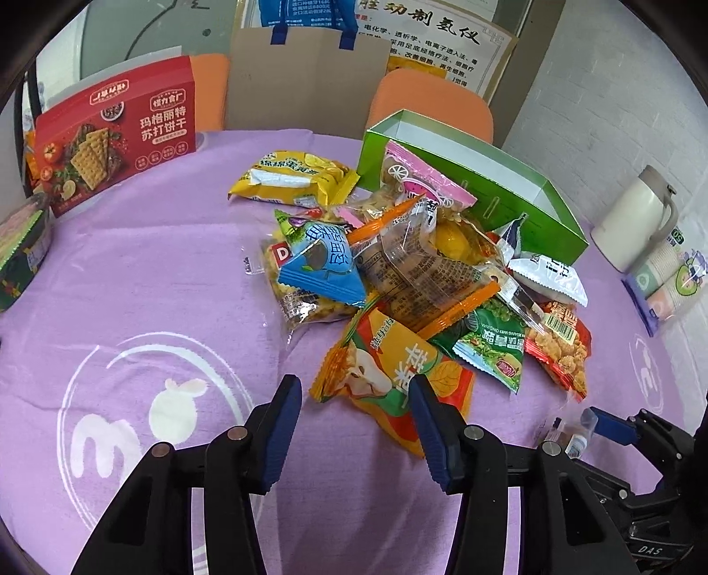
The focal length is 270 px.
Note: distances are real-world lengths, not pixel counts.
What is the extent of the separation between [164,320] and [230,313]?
4.8 centimetres

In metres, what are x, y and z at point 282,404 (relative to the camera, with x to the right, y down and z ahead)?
(-0.026, 0.034, 0.092)

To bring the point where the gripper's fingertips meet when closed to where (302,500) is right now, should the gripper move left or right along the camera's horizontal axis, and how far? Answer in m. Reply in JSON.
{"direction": "left", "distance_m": 0.026}

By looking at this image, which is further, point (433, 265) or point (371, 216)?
point (371, 216)

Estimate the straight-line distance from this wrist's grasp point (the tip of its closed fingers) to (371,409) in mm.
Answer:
18

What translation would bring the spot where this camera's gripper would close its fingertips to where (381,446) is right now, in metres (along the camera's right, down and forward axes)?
(0.015, 0.039, 0.004)

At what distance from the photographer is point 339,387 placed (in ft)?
0.417

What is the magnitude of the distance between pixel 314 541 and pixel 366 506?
0.109 ft

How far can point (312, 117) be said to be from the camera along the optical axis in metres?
0.607

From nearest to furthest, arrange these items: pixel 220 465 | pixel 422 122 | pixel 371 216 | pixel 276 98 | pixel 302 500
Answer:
pixel 220 465 → pixel 302 500 → pixel 371 216 → pixel 422 122 → pixel 276 98

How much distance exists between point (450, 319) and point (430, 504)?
10.8 centimetres

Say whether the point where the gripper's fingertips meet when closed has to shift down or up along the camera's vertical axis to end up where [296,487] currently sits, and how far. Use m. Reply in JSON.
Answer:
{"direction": "down", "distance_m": 0.053}

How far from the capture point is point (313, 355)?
15.8cm

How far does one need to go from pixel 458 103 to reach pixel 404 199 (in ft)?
2.085

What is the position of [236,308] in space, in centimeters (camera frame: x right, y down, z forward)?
(-7.7, -0.2, 16.5)

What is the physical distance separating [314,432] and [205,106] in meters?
0.847

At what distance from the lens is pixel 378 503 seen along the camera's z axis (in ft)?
0.379

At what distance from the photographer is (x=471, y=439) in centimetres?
7.3

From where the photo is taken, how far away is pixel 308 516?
10.5 cm

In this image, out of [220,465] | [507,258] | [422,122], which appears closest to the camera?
[220,465]

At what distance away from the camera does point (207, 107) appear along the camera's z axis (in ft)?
1.711

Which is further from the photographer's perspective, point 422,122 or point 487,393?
point 422,122

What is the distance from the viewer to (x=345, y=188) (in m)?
0.238

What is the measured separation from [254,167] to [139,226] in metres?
0.123

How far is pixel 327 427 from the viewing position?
13.5 centimetres

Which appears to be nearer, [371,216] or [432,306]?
[432,306]

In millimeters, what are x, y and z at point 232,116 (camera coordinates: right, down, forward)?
(-340, -537, 558)
